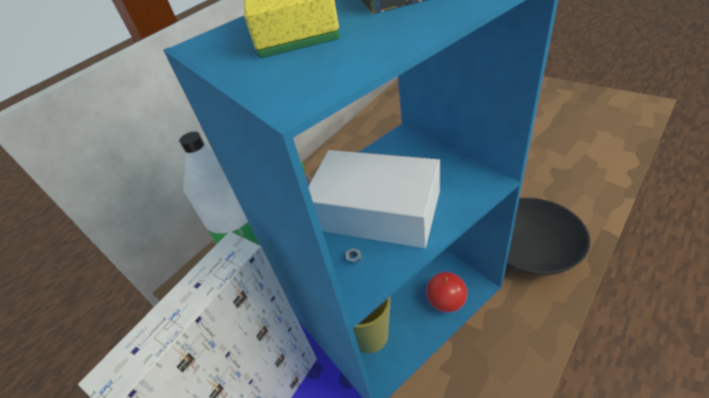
What's nearer the camera in this picture, the sponge @ column 288, row 11 or the box @ column 376, row 196?
Answer: the sponge
Range to the bowl @ column 546, row 238?
Answer: roughly 0.718 m
Between the box @ column 376, row 196 and the sponge @ column 288, row 11, how far is it?
Answer: roughly 0.216 m
How far off is the spot at pixel column 16, row 135 from whoever took this picture?
Answer: roughly 0.575 m
Could you estimate how far the spot at pixel column 394, row 174 is from the camera?
Answer: roughly 0.462 m
I need to know: is the spot at pixel column 317, row 37 over 0.5 m from the camera?
Answer: no
What's the distance from my viewpoint to the spot at pixel column 442, row 261?
Answer: roughly 0.712 m
What's the camera depth reading for the spot at pixel column 586, row 231?
Answer: roughly 0.665 m
